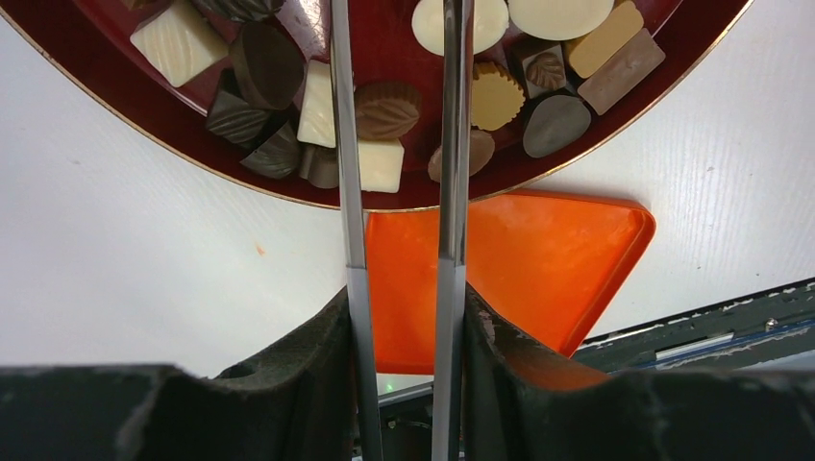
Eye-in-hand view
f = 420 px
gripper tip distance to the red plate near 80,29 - 16.4 cm
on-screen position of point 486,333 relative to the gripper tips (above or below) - Below
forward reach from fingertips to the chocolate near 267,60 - 7.8 cm
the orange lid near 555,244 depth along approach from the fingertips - 8.7 cm
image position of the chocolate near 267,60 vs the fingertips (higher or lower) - Higher
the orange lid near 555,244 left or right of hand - Right
